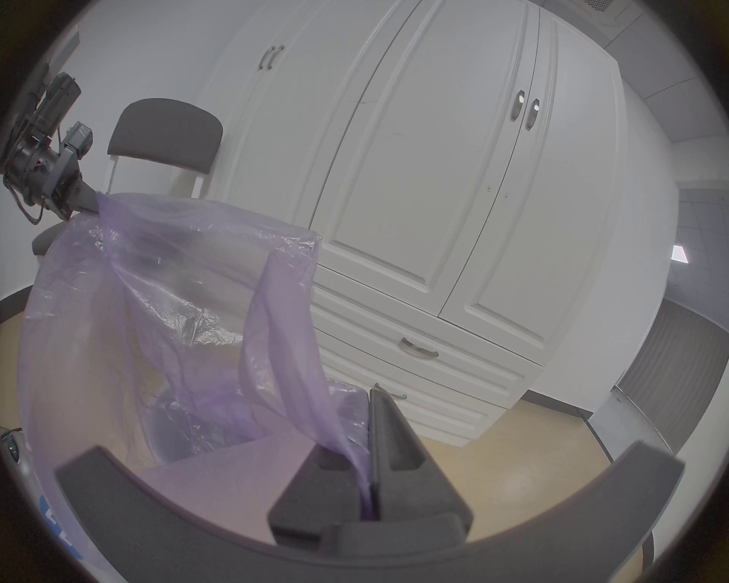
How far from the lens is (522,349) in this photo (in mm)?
453

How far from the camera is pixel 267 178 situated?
481 millimetres

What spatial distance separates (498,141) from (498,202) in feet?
0.51

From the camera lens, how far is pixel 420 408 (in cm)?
56.7

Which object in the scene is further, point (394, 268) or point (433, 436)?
point (433, 436)

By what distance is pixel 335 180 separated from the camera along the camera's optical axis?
1.473ft

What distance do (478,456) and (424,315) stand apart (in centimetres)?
67.6

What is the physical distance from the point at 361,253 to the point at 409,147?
28.5 centimetres

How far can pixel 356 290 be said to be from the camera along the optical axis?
0.51m

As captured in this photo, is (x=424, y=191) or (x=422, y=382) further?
(x=422, y=382)

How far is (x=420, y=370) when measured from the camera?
0.53m

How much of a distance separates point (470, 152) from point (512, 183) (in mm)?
125

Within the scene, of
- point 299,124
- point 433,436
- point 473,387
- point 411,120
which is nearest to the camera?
point 411,120

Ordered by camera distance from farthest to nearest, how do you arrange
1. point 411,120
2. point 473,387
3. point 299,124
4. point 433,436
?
point 433,436, point 473,387, point 299,124, point 411,120

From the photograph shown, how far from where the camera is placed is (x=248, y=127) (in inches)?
17.64

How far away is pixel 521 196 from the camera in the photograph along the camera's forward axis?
1.202ft

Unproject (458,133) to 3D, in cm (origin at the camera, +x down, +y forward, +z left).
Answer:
(-37.9, 36.0, -22.5)

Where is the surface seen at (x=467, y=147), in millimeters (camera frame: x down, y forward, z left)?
(-342, 367, -243)

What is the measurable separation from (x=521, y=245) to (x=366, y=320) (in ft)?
1.46

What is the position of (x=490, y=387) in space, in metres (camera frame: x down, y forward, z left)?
(0.287, 0.496, -0.381)

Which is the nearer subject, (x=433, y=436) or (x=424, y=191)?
(x=424, y=191)

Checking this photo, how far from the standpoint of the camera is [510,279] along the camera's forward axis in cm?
42.2

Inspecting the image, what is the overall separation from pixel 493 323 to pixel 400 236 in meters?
0.33
